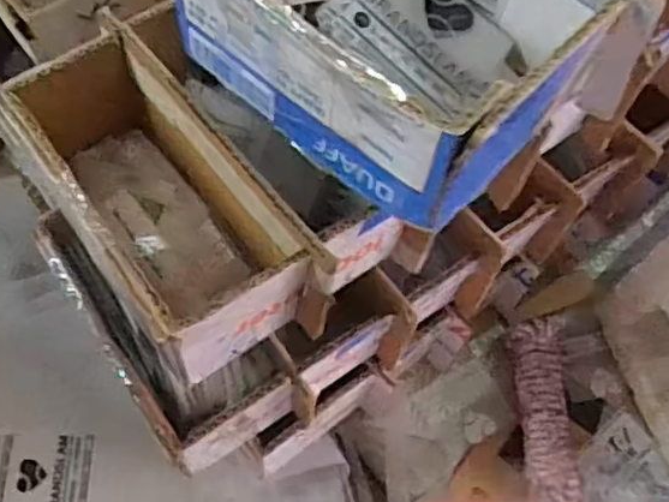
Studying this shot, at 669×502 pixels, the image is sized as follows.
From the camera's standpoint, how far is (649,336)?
0.530 metres

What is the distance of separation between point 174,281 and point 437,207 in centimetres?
14.8

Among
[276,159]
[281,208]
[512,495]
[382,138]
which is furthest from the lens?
[512,495]

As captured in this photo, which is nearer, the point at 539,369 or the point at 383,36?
the point at 383,36

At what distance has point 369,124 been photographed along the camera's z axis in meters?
0.294

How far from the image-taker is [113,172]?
408 millimetres

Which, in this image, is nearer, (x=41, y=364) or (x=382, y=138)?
(x=382, y=138)

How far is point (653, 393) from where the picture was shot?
0.540 m

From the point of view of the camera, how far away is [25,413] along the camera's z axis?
0.552m

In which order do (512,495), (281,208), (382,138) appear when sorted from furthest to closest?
(512,495) > (281,208) > (382,138)

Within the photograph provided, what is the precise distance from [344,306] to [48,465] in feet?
0.832

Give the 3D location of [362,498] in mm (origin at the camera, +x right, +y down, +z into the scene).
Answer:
(19, 173, 540)

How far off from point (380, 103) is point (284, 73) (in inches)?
2.07

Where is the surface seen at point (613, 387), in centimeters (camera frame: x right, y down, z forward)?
(20.1, 9.9, 56.4)

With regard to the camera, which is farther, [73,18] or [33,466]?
[33,466]

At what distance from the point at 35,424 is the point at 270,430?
20.3 centimetres

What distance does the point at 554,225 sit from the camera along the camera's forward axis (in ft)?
1.545

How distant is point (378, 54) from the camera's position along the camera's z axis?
0.332 m

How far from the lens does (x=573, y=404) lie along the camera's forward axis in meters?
0.559

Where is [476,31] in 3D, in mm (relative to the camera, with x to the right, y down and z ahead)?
(64, -99, 352)

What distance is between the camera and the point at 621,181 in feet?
1.613

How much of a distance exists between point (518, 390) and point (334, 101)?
0.320 meters

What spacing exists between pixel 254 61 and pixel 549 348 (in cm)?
32.9
